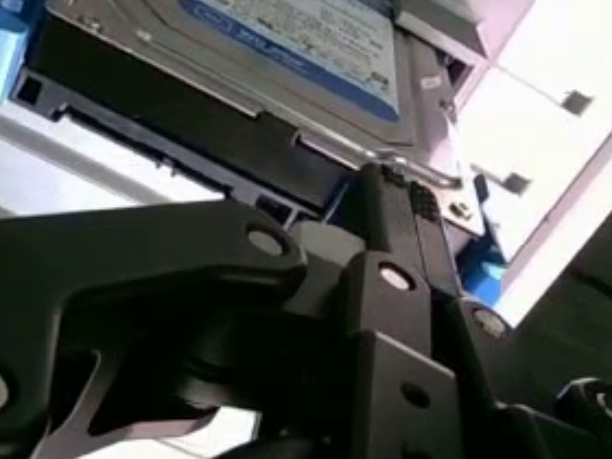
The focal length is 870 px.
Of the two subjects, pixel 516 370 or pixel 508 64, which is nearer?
pixel 516 370

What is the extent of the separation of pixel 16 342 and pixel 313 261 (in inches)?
2.18

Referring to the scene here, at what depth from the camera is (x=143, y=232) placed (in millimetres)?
105

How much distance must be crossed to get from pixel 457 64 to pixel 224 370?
198 millimetres

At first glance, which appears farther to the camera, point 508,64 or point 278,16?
point 508,64

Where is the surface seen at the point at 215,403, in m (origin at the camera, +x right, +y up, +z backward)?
(-0.012, -0.022, -0.109)

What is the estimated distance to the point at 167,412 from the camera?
0.11m

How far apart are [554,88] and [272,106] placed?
18.5 centimetres

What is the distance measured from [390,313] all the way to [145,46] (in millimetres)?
88

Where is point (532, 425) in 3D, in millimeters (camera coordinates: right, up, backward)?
(26, -22, -97)

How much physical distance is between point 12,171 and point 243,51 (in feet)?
0.64

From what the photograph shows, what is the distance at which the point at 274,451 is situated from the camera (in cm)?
8.7

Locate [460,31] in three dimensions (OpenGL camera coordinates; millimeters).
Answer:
(52, 66, -291)

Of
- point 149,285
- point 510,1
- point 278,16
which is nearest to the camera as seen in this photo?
point 149,285

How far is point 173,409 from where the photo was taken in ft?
0.35

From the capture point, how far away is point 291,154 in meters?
0.18

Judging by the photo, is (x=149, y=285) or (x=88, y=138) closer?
(x=149, y=285)

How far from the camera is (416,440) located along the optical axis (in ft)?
0.28

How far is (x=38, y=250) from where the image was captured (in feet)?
0.31

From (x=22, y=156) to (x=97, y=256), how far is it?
0.28m

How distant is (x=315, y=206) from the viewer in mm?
184

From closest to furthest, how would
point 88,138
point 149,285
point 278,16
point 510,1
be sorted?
1. point 149,285
2. point 278,16
3. point 510,1
4. point 88,138

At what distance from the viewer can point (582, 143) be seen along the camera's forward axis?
340 mm
